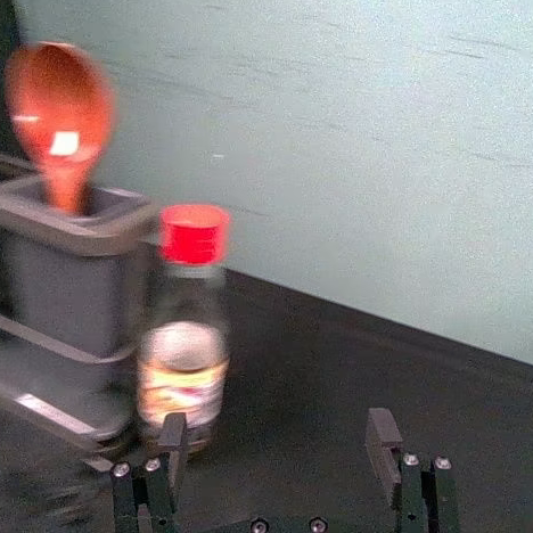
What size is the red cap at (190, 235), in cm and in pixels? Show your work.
Real size ≈ 3.2 cm
Endpoints: (163, 235), (226, 235)
Apparent size = 226 - 163 = 63 px
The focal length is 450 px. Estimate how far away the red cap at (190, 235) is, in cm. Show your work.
Distance from the camera = focal length · real size / apparent size = 450 · 3.2 / 63 = 22.9 cm
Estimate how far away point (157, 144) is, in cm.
83.9
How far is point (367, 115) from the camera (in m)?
0.688
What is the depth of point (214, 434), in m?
0.328
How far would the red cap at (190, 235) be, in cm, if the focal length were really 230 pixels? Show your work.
Distance from the camera = focal length · real size / apparent size = 230 · 3.2 / 63 = 11.7 cm
